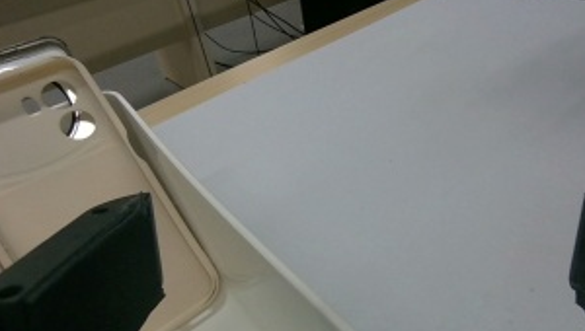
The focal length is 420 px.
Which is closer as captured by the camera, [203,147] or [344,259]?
[344,259]

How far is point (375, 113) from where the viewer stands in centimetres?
38.2

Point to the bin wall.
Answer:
[250, 271]

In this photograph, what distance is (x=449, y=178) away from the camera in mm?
295

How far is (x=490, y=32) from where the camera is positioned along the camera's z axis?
0.481 metres

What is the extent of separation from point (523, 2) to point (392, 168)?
1.264 feet

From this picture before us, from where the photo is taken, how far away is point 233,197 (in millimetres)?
321

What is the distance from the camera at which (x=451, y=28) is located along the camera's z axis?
51.1 cm

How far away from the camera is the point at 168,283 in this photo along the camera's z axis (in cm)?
24.4

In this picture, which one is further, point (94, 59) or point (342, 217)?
point (94, 59)

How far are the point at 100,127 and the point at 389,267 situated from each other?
186 mm

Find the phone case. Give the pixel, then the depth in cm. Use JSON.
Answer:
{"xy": [36, 166], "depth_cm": 24.2}

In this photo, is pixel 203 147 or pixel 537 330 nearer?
pixel 537 330

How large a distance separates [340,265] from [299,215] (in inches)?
2.16

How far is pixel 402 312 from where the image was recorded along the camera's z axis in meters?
0.217

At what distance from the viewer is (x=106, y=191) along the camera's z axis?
0.804ft

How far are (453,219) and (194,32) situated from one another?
1633 millimetres

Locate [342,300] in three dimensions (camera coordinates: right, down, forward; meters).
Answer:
(0.028, 0.075, 0.230)

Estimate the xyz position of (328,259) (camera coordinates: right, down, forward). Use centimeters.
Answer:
(2.2, 5.8, 25.6)
